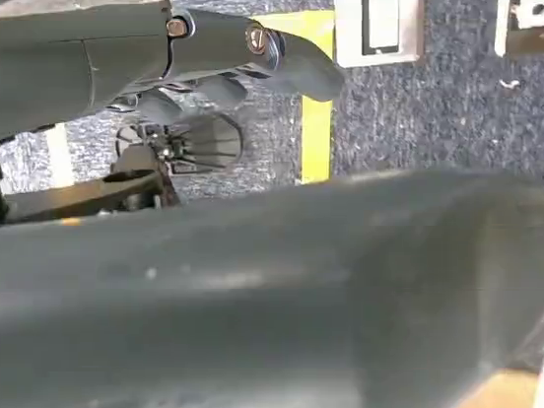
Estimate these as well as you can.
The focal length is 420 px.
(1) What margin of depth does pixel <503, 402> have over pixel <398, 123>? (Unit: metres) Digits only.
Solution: 0.101
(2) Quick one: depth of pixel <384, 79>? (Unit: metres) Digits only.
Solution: 0.654
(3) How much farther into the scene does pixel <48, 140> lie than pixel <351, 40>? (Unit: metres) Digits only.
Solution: 0.163
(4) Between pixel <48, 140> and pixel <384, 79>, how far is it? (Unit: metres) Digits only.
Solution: 0.640
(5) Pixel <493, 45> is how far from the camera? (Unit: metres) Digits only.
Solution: 0.618
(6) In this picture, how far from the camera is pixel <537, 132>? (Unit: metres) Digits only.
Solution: 0.647
